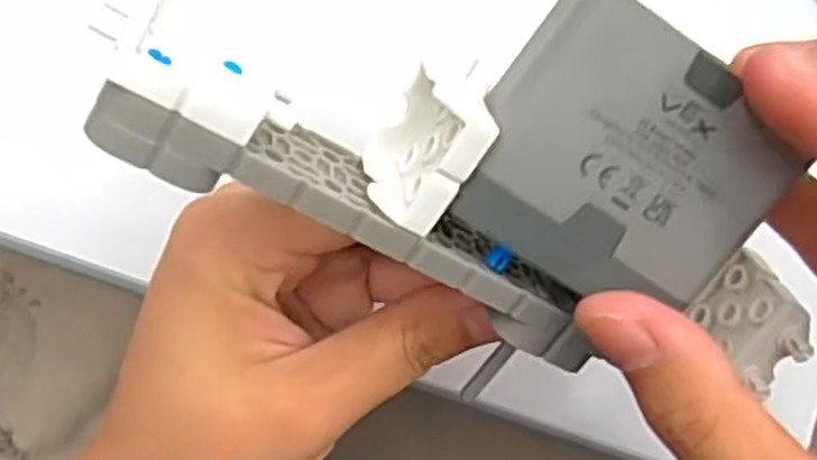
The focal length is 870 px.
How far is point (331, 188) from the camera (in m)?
0.154
